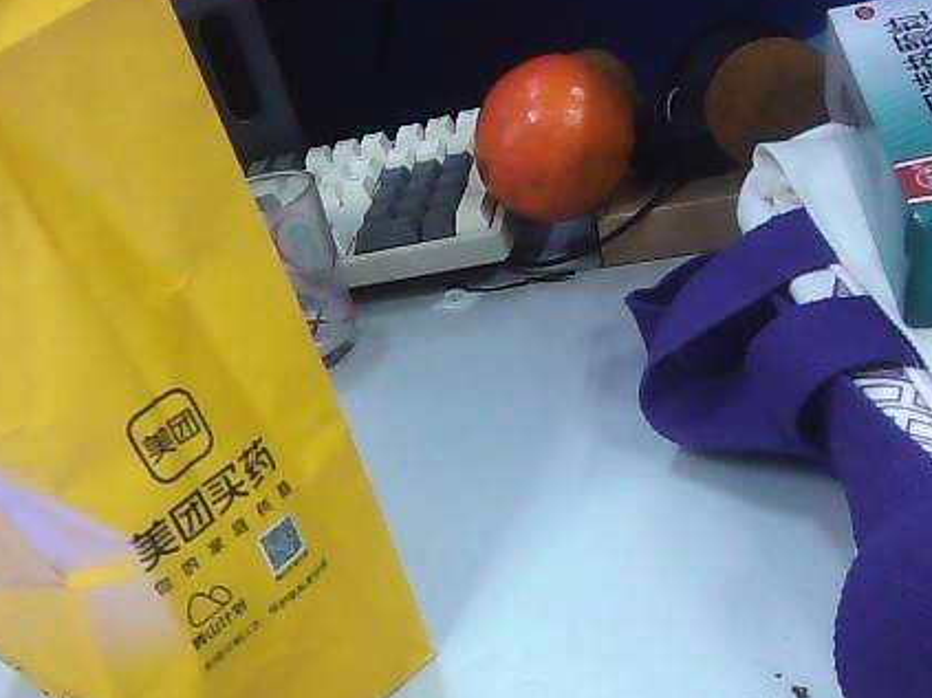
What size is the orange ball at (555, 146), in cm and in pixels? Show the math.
True size ≈ 7.7 cm
Opposite edges: (555, 56), (555, 221)
Size in pixels = 221 - 56 = 165 px
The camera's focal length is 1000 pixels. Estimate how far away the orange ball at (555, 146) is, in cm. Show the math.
Distance = focal length · true size / size in pixels = 1000 · 7.7 / 165 = 46.7 cm
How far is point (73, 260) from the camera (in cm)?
22.3
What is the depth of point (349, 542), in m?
0.283
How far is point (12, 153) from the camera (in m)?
0.213
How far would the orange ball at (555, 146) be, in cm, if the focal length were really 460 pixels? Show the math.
Distance = focal length · true size / size in pixels = 460 · 7.7 / 165 = 21.5 cm
